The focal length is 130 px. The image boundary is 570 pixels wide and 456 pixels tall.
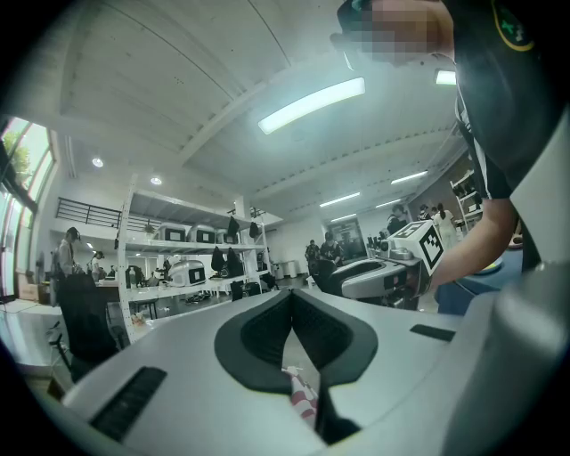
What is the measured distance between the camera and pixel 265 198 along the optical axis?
11.475 ft

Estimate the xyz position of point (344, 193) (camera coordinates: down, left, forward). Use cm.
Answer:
(-110.7, -202.3, 444.9)

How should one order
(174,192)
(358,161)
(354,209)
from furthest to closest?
(354,209), (174,192), (358,161)

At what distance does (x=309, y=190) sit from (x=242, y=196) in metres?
1.916

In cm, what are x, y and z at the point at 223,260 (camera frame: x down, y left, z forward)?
(39.8, 70.3, 140.8)

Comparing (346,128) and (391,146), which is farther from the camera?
(391,146)

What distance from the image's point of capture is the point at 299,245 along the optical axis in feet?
18.461

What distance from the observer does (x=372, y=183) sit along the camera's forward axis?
13.020 ft

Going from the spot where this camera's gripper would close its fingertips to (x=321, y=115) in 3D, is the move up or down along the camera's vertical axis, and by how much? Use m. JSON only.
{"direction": "up", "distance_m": 1.635}

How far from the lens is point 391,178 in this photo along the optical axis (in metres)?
3.720

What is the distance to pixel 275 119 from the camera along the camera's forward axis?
1.241 metres

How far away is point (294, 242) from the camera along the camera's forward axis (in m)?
5.694

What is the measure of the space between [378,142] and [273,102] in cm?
220.5

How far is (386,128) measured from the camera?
180.9cm

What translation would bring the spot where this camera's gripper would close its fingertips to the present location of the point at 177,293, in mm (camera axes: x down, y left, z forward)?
(545, 959, 802)

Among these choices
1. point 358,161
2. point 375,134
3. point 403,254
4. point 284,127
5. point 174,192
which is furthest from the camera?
point 174,192

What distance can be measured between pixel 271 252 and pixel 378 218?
517.4 cm

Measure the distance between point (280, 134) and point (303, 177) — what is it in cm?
126.4

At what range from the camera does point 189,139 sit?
4.892 ft

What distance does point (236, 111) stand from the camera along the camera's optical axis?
1163 mm

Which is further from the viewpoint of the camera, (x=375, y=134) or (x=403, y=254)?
(x=375, y=134)

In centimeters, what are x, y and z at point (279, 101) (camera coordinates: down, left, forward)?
(-153.4, 9.1, 132.5)

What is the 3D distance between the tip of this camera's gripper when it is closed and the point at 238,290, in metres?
1.658

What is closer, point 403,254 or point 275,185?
point 403,254

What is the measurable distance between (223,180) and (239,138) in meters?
1.033

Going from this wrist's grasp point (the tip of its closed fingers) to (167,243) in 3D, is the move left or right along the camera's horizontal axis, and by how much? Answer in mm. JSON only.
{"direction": "left", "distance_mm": 1057}

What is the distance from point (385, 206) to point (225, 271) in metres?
6.767
